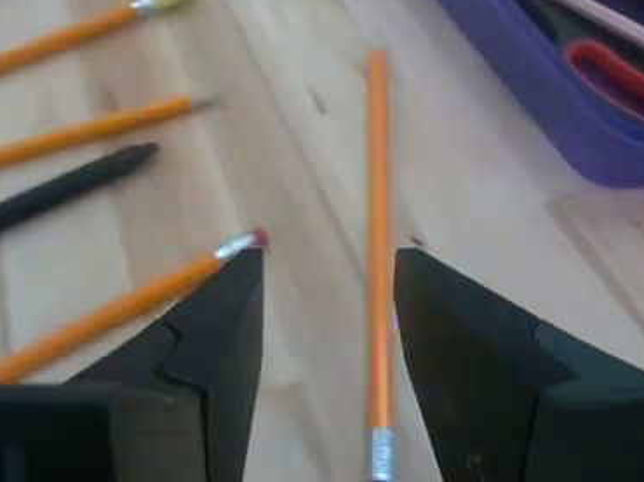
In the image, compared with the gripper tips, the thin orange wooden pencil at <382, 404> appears lower.
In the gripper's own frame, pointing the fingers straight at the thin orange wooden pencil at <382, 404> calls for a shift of 0.8 in right and 2.8 in down.
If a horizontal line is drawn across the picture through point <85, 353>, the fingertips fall above it.
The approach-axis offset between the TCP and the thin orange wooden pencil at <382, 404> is 1.6 in.
